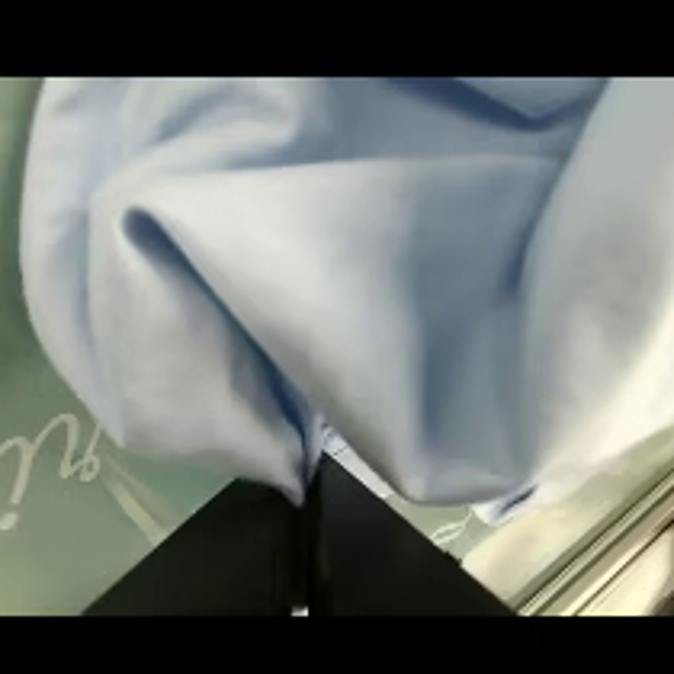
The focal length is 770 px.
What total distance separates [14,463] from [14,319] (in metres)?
0.032

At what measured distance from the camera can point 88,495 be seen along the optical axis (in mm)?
170

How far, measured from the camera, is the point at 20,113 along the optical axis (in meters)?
0.131

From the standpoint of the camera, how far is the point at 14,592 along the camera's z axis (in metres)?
0.166

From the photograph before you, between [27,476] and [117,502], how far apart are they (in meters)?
0.023

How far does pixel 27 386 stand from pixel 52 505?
0.030 metres

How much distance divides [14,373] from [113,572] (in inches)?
2.33

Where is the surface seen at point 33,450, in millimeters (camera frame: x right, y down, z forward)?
(-63, 24, 158)

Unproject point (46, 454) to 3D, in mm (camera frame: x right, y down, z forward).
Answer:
(-61, 25, 160)

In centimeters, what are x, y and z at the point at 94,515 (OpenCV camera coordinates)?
(-5.5, 4.1, 17.3)

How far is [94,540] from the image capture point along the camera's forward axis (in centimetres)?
17.5

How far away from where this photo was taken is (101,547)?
0.177 meters

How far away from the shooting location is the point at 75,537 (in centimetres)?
17.1

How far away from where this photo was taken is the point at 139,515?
0.180m

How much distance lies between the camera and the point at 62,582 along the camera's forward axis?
0.173 meters

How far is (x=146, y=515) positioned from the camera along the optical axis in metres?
0.181
